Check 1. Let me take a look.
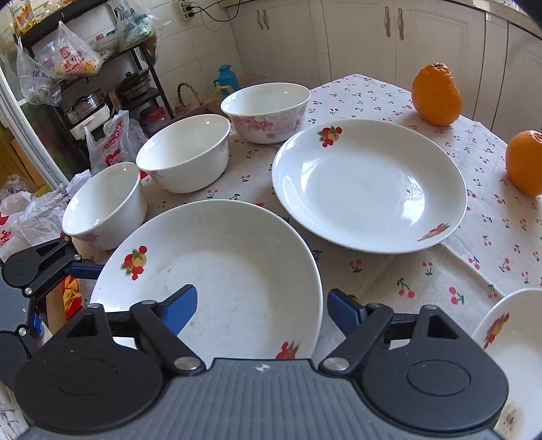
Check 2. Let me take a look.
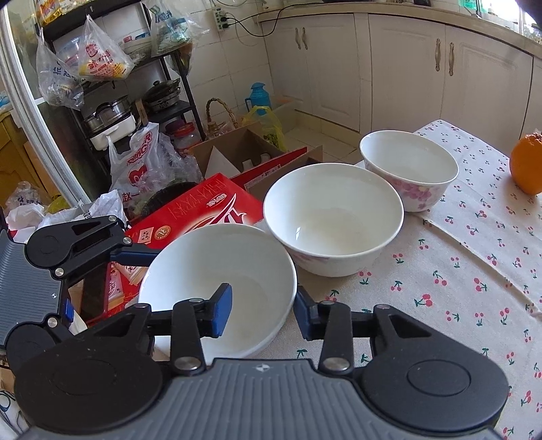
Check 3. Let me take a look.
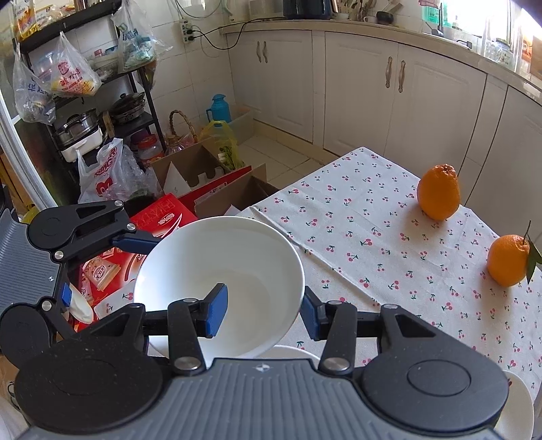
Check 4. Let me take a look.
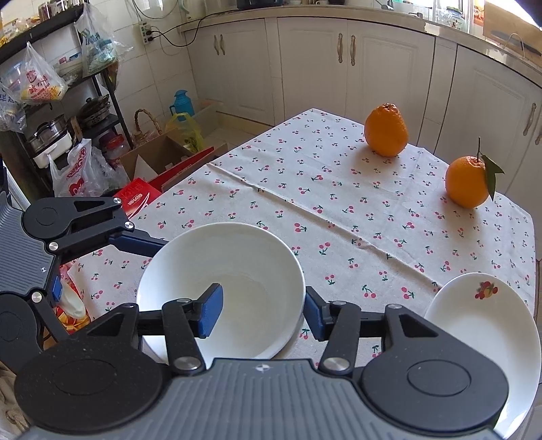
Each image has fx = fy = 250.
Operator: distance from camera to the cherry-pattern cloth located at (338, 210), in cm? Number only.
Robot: 33
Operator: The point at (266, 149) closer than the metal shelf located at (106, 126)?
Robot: yep
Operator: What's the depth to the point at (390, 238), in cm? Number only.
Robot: 29
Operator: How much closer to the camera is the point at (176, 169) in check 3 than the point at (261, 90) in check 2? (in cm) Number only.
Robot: 48
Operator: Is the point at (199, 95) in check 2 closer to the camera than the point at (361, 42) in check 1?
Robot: nope
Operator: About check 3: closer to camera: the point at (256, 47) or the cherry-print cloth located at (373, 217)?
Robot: cherry-print cloth located at (373, 217)
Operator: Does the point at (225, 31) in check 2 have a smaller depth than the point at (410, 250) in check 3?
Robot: nope
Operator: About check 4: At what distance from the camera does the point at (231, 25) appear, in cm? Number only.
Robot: 109
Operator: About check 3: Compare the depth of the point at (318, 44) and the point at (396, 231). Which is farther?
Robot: point at (318, 44)
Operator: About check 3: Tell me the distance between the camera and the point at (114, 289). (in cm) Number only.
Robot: 49
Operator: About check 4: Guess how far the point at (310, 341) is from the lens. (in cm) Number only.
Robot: 22
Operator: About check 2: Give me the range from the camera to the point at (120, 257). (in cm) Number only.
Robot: 18
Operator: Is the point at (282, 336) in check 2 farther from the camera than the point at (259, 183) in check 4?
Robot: nope
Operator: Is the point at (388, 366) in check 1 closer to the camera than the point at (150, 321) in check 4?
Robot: yep
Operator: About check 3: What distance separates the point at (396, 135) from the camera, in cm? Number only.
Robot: 96
